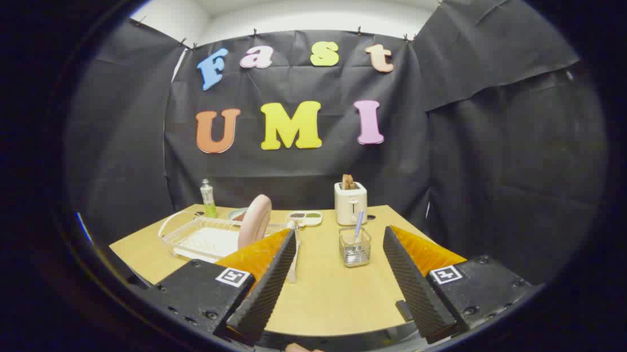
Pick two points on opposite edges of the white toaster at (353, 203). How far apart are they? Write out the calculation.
Real span ≈ 12.2 cm
Edge pixels: (334, 204), (366, 203)
Span in the image = √((366 - 334)² + (204 - 203)²) = 32 px
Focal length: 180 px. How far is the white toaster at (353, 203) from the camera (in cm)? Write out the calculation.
Distance from the camera = focal length × real span / span in the image = 180 × 12.2 / 32 = 68.6 cm
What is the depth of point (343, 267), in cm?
40.4
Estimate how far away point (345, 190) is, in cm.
70.5
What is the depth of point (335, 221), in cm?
75.4
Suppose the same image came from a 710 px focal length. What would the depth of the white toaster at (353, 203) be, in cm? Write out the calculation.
Distance from the camera = focal length × real span / span in the image = 710 × 12.2 / 32 = 270.7 cm
